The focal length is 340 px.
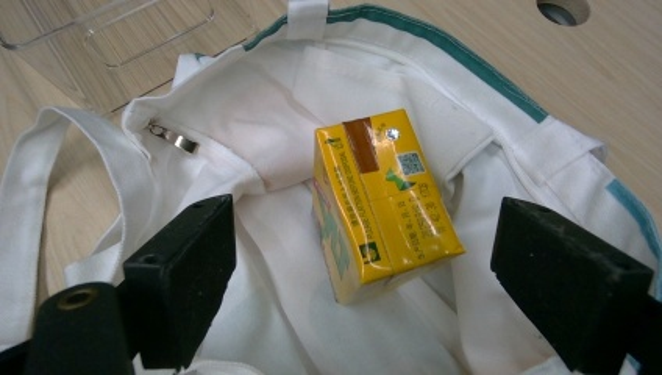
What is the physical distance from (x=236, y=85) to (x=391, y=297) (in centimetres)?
18.4

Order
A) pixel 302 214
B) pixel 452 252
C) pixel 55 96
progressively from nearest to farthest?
pixel 452 252, pixel 302 214, pixel 55 96

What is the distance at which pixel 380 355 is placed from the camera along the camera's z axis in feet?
0.674

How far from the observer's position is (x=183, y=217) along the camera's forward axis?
0.276ft

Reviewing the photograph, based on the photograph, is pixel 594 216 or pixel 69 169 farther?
pixel 69 169

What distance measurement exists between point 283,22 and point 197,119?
0.090 m

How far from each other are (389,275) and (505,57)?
0.263m

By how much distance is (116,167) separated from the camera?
7.02 inches

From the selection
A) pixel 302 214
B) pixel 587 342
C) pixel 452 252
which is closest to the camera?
pixel 587 342

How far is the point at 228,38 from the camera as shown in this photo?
11.52 inches

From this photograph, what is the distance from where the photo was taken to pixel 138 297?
64 mm

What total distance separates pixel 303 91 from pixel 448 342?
189 millimetres

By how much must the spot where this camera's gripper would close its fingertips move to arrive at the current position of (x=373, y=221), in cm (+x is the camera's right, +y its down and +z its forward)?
(0.7, 0.6, 1.1)

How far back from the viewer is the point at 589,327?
6.5 cm

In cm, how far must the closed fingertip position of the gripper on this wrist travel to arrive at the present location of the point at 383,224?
1.6

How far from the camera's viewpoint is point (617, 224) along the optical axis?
155 millimetres

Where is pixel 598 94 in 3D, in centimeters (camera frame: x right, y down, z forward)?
(22.3, -7.7, 28.0)

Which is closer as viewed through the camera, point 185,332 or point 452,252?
point 185,332

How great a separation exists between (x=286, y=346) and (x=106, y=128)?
0.168 m

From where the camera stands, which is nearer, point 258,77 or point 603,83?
point 258,77

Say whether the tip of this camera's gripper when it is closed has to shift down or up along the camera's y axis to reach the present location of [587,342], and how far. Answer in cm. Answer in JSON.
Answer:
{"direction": "down", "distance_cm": 2.4}

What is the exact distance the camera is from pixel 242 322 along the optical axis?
0.653 feet

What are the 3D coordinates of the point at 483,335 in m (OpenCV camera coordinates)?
(0.080, 0.078, 0.178)

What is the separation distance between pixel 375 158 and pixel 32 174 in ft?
0.800

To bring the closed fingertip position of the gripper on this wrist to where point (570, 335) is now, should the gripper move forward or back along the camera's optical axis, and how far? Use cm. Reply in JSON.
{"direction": "back", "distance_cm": 4.3}

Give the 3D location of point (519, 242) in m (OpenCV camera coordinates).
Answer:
(0.047, 0.014, 0.085)

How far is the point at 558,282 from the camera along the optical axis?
0.072 metres
